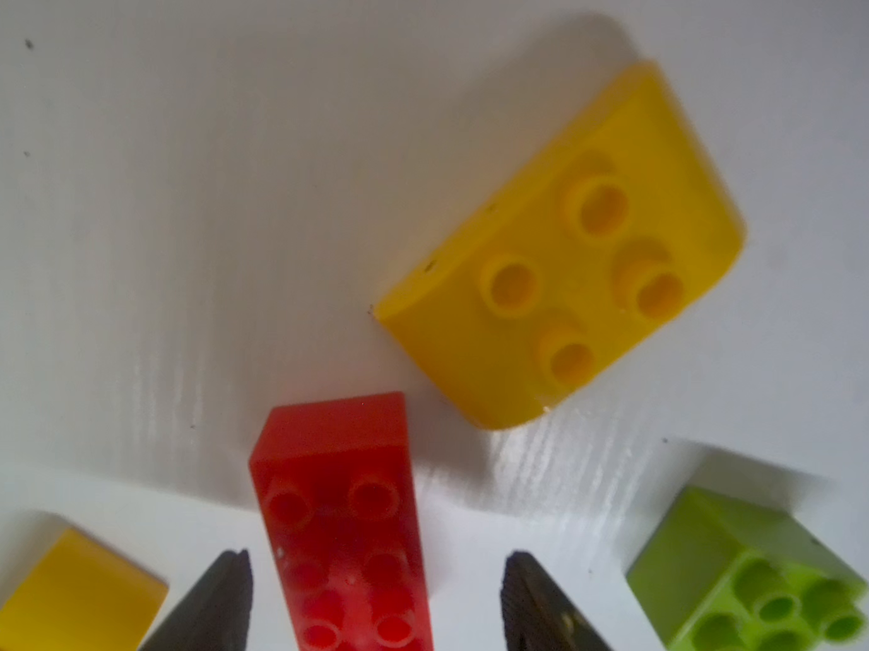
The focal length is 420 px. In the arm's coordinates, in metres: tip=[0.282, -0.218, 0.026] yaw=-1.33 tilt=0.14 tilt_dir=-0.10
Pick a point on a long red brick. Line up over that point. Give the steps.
Long red brick: pixel (340, 548)
Where the gripper would land: (377, 574)
Offset right in the picture ≈ -0.008 m
Offset up in the picture ≈ 0.015 m
Picture right, in the arm's axes = (cos(yaw), sin(yaw)) = (cos(-1.33), sin(-1.33)) = (0.238, -0.971)
Picture up, in the arm's axes = (-sin(yaw), cos(yaw)) = (0.971, 0.238)
Move = offset right * picture right + offset up * picture up = -0.008 * (0.238, -0.971) + 0.015 * (0.971, 0.238) = (0.013, 0.011) m
New position = tip + move = (0.282, -0.218) + (0.013, 0.011) = (0.295, -0.207) m
Length of the move = sqrt(0.013^2 + 0.011^2) = 0.017 m
Lined up before moving (within 0.02 m)? 0.017 < 0.02, so yes
